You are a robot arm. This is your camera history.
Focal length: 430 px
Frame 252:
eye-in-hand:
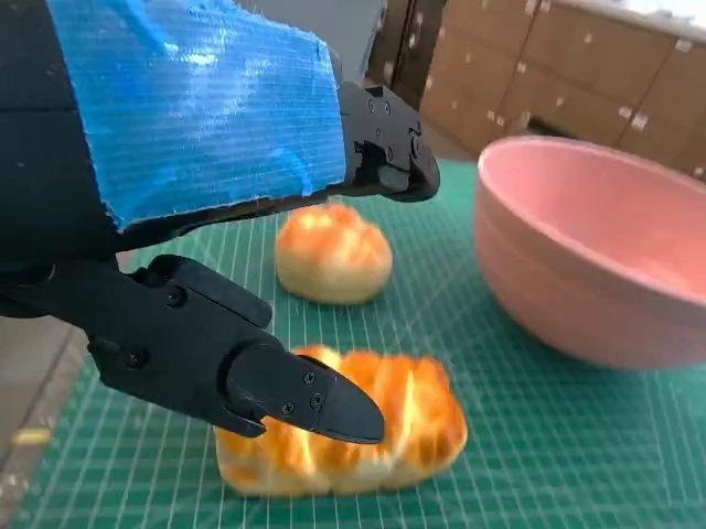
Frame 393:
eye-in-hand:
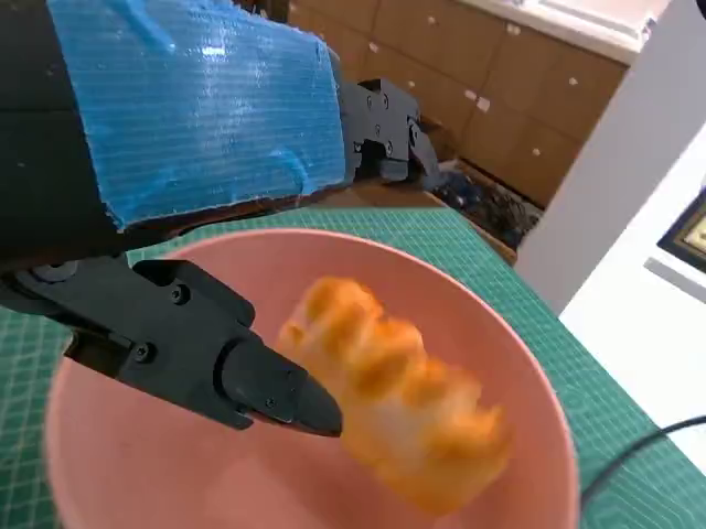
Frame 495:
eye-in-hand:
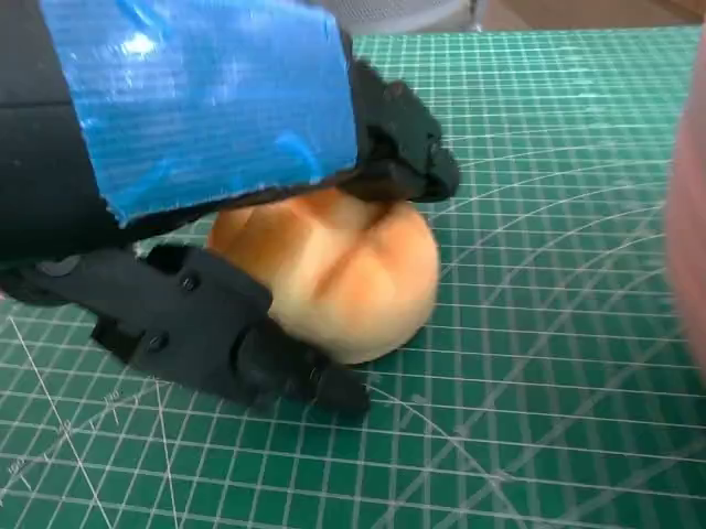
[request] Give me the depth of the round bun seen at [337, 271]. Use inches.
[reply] 4.8 inches.
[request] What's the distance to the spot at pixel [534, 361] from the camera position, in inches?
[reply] 5.8 inches.
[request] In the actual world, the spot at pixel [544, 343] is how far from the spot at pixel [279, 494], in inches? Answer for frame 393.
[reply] 10.0 inches.
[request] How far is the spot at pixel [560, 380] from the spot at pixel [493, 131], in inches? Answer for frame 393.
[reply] 62.0 inches.
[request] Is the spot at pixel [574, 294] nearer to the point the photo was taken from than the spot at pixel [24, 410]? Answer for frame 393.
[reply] No.
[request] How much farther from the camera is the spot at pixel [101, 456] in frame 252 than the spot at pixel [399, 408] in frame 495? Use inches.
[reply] 1.9 inches.
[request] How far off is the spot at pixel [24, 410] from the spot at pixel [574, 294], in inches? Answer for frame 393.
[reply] 38.8 inches.
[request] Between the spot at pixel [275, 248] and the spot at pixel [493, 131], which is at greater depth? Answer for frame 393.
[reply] The spot at pixel [493, 131].
